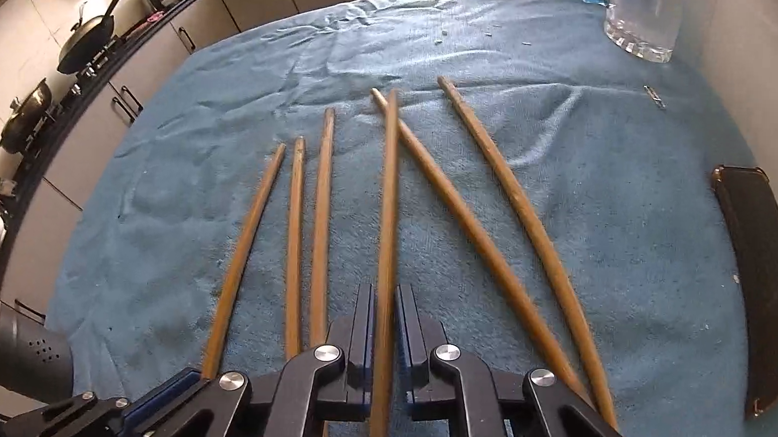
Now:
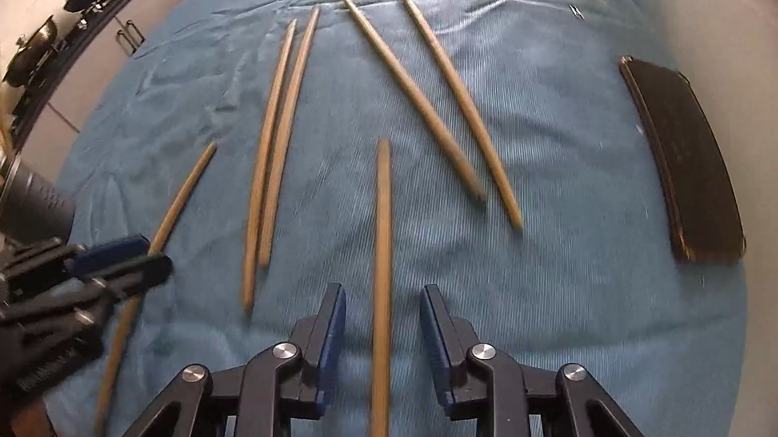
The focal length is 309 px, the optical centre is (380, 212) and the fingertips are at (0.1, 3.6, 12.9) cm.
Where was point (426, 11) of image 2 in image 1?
[488, 121]
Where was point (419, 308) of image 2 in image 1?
out of view
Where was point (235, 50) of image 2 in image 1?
[227, 179]
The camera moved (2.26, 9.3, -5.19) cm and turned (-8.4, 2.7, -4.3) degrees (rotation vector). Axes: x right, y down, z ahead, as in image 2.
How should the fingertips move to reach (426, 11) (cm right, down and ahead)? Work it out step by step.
In image 1: (488, 121)
Lens distortion: too large to triangulate
Estimated depth ~ 21.4 cm
Right of the camera ~ 3.8 cm
Down from the camera ~ -16.7 cm
Offset = (right, down, depth) - fingertips = (3.8, -16.7, 21.4) - (0.1, 3.6, 12.9) = (3.7, -20.3, 8.5) cm
Would the fingertips close on that exact spot? no
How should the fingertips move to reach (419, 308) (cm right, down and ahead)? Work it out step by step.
In image 1: out of view, so can't triangulate
Estimated depth ~ 12.4 cm
Right of the camera ~ 1.6 cm
Down from the camera ~ 4.0 cm
Offset = (right, down, depth) - fingertips = (1.6, 4.0, 12.4) - (0.1, 3.6, 12.9) = (1.5, 0.4, -0.5) cm
Would the fingertips close on that exact spot? yes
